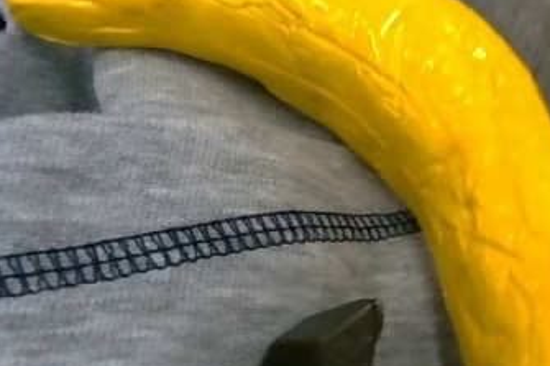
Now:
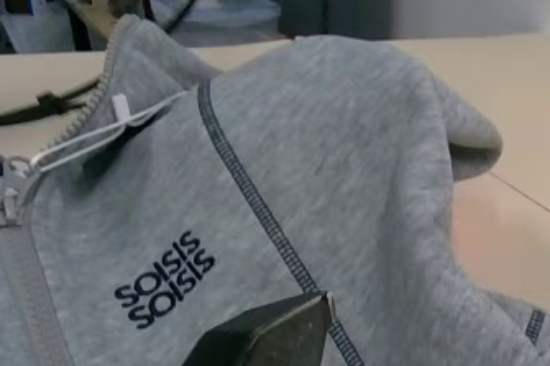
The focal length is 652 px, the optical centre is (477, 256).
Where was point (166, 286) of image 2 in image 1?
out of view
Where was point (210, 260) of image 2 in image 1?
out of view
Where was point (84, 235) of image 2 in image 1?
out of view
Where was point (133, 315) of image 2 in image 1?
out of view
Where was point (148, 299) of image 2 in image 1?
out of view
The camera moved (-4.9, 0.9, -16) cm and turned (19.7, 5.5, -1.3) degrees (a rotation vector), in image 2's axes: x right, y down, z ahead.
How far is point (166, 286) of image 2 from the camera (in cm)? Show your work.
Same point in image 1: out of view, so can't triangulate
Depth by eye ~ 25.2 cm
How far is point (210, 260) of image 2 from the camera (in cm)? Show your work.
Same point in image 1: out of view, so can't triangulate
Depth by eye ~ 25.6 cm
